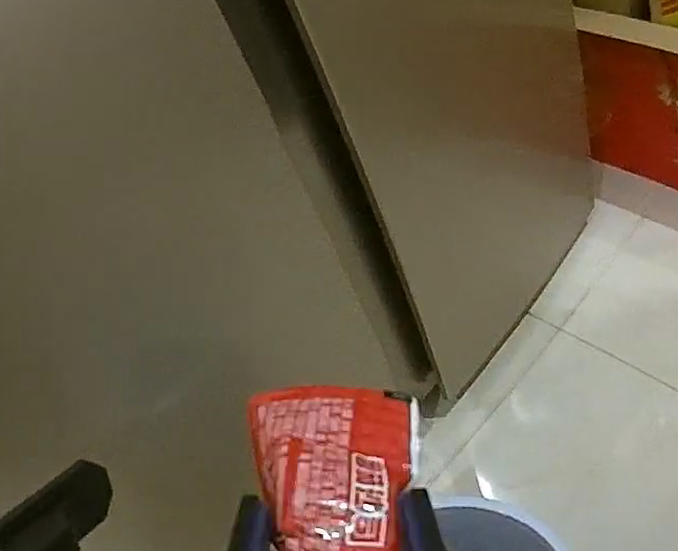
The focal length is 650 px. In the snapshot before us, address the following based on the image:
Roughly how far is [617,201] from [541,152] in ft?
1.046

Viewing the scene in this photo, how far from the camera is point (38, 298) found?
41.9 centimetres

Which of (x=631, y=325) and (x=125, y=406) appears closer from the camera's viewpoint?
(x=125, y=406)

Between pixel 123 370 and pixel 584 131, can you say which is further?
pixel 584 131

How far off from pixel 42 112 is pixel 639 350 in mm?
827

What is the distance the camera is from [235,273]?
0.540m

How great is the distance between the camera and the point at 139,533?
1.863 feet

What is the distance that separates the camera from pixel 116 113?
0.410m

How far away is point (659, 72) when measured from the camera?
887 millimetres

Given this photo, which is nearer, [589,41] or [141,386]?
[141,386]

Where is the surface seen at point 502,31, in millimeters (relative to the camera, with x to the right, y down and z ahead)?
(186, -282, 686)

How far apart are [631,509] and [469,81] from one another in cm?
55.6

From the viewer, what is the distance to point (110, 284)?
0.457 meters

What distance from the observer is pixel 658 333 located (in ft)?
2.874

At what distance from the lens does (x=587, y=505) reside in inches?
29.35

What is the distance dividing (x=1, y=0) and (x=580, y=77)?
77.0 cm

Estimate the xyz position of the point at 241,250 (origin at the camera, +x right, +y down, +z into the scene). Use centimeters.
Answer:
(-8.1, -2.2, 53.5)

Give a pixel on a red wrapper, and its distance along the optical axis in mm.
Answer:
(336, 504), 112 mm
